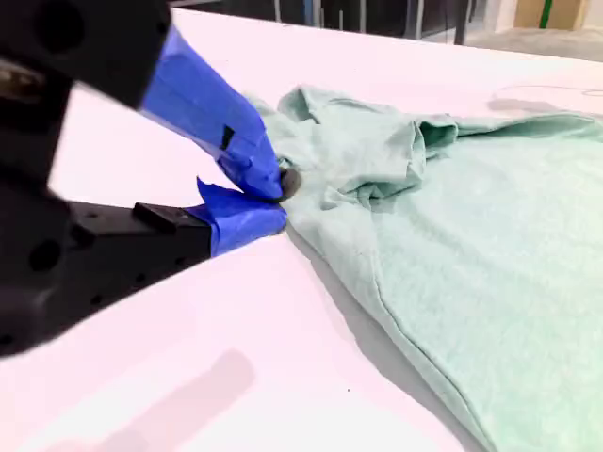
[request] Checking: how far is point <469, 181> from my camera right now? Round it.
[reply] I'd estimate 24 cm.
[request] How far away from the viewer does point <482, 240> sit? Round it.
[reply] It's 19 cm away.
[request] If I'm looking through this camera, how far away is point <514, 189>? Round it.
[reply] Roughly 23 cm from the viewpoint.
